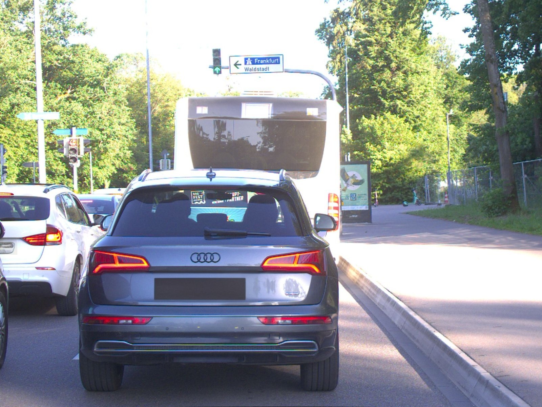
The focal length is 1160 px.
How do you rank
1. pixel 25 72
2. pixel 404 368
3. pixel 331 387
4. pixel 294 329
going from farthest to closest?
pixel 25 72, pixel 404 368, pixel 331 387, pixel 294 329

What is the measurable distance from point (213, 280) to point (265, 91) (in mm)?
10165

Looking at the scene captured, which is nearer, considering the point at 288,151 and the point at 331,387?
the point at 331,387

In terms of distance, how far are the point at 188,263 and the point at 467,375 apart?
2506 millimetres

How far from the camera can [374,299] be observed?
51.6 ft

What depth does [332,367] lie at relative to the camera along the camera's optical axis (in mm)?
8064

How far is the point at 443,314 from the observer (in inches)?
480

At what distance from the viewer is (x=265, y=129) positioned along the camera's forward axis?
56.5ft

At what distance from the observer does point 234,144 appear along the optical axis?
17188mm

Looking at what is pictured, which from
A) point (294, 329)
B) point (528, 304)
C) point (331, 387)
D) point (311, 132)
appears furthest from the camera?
point (311, 132)

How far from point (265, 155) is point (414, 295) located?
12.7 feet

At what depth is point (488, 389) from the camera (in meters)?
8.23

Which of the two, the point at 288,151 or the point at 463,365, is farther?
the point at 288,151

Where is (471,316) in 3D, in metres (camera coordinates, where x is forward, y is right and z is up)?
(12.00, 2.07, -1.15)

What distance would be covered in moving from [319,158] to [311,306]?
9.71 metres

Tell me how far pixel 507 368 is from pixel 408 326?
12.8ft

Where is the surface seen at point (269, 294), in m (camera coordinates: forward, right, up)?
(7.73, -0.01, -0.60)

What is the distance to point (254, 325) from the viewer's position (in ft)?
25.0

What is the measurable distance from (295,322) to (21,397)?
2260mm

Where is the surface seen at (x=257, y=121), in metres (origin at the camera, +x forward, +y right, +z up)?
(17.20, -0.19, 1.20)

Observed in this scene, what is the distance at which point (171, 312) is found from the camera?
25.1ft

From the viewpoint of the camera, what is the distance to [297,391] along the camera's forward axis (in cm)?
788

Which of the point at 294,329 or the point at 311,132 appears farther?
the point at 311,132
